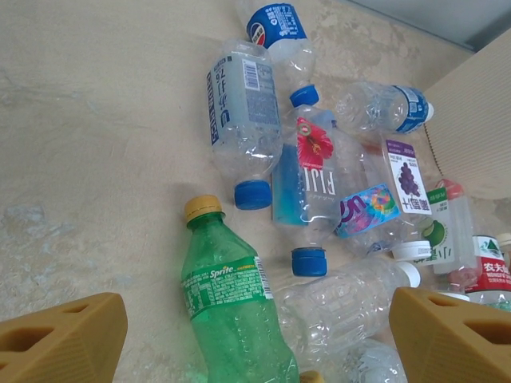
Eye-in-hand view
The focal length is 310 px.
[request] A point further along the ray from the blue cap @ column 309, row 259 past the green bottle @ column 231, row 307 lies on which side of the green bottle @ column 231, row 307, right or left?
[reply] Left.
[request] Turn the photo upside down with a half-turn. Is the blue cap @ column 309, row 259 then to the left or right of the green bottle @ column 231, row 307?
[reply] Left.
